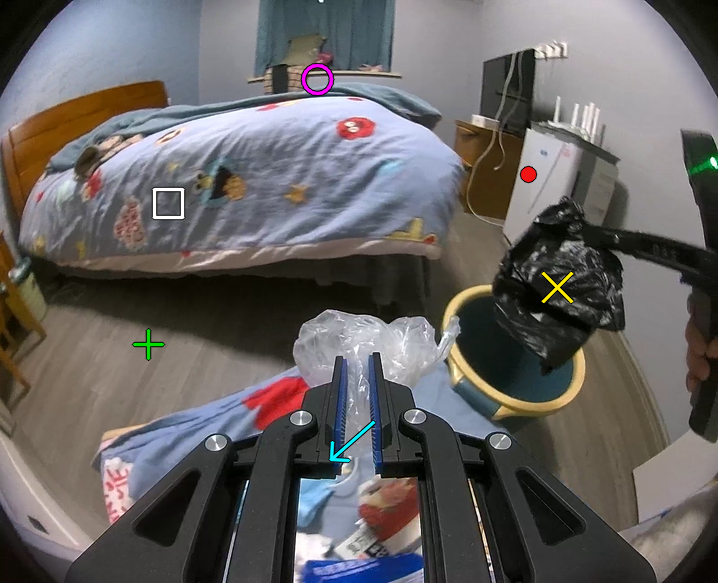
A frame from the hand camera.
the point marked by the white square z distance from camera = 53.6 centimetres
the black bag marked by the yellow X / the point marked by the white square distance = 75.5 centimetres
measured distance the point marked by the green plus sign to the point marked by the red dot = 147.2 centimetres
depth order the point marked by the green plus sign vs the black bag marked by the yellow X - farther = the point marked by the green plus sign
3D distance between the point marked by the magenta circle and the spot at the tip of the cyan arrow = 323.2 centimetres
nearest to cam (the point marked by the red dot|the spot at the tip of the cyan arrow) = the spot at the tip of the cyan arrow
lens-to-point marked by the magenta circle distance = 224.5 centimetres
